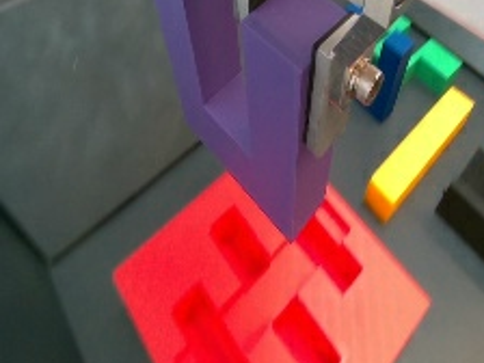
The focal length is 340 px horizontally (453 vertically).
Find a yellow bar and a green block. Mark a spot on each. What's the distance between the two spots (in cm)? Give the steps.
Yellow bar: at (422, 148), depth: about 44.7 cm
Green block: at (433, 63), depth: about 53.6 cm
Gap in the image plane: about 12.0 cm
Depth gap = 53.6 - 44.7 = 8.9 cm
Distance = sqrt(gap in the image plane^2 + depth gap^2) = sqrt(12.0^2 + 8.9^2) = 14.9 cm
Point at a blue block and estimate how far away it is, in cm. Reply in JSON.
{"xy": [396, 48], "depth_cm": 44.1}
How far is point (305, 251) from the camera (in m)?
0.408
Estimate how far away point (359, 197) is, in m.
0.455
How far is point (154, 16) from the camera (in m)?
0.440
